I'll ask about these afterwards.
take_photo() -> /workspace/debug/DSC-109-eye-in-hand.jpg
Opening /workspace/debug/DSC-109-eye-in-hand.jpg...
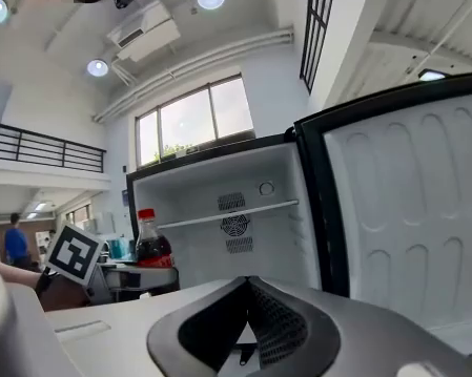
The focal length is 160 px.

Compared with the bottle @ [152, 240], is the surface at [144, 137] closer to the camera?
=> no
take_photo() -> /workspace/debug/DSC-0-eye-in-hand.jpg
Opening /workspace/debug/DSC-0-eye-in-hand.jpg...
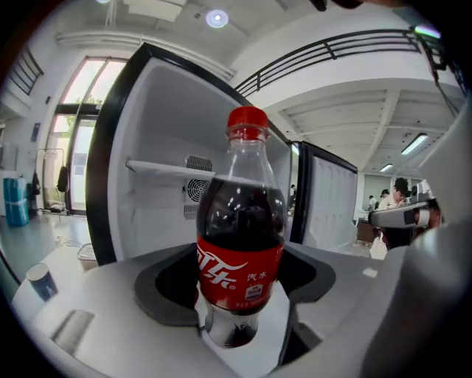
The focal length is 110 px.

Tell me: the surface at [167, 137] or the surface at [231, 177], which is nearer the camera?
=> the surface at [231, 177]
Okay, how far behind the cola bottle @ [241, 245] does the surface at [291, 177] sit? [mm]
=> 276 millimetres
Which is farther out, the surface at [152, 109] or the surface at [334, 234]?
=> the surface at [334, 234]
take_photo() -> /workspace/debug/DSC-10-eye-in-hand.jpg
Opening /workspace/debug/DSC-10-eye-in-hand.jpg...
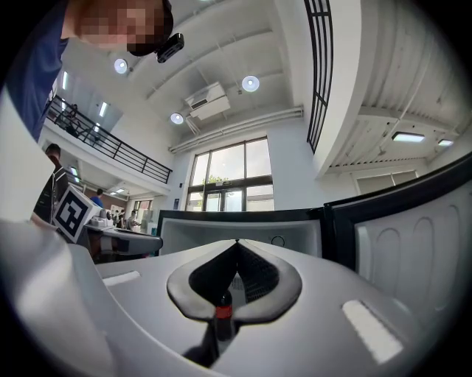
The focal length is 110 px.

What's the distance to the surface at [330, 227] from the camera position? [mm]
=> 128 millimetres
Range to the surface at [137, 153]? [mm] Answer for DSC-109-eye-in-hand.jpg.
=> 4256 millimetres
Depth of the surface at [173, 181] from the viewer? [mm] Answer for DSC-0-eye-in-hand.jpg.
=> 284 millimetres
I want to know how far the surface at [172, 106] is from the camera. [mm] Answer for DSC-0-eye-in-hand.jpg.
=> 145 millimetres
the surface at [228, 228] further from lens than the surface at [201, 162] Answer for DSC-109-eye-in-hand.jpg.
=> yes
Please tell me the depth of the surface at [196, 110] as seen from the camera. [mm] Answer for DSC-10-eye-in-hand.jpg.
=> 3557 millimetres
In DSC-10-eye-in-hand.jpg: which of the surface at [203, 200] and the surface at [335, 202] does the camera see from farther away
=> the surface at [203, 200]
